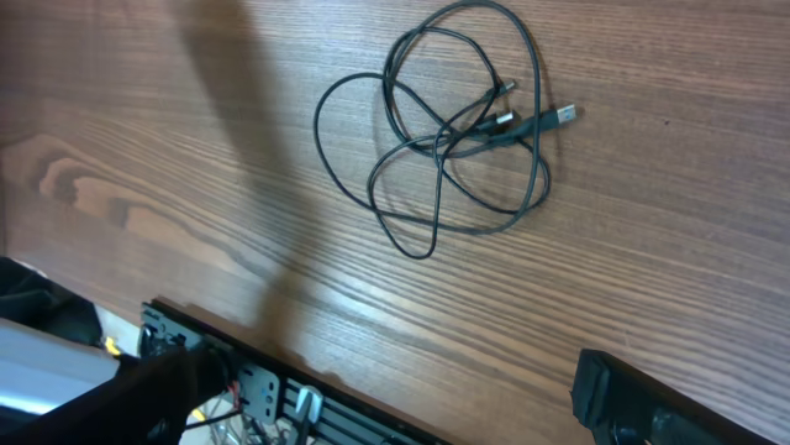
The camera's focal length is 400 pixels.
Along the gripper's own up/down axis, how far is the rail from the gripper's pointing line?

down: 279 mm

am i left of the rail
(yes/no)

no

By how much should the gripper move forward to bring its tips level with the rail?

approximately 265 mm

